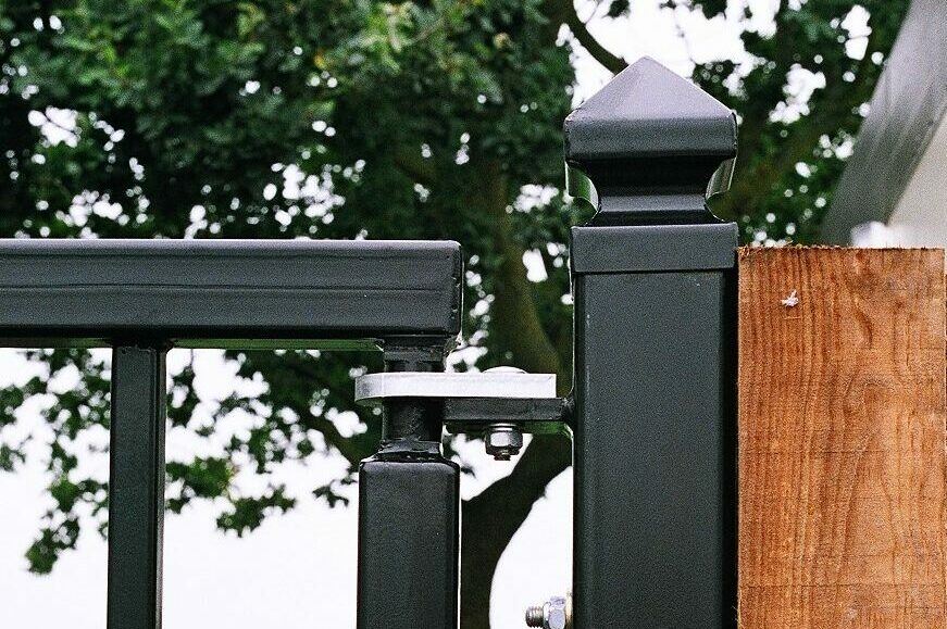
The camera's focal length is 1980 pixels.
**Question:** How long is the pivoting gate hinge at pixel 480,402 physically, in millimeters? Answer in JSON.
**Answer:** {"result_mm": 110}

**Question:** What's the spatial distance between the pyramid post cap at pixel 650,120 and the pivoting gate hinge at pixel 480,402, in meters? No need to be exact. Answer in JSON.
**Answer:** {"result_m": 0.17}

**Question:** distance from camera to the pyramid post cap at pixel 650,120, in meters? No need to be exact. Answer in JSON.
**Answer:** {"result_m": 1.00}

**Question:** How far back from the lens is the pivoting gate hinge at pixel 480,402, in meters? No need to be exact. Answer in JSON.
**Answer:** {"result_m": 1.01}

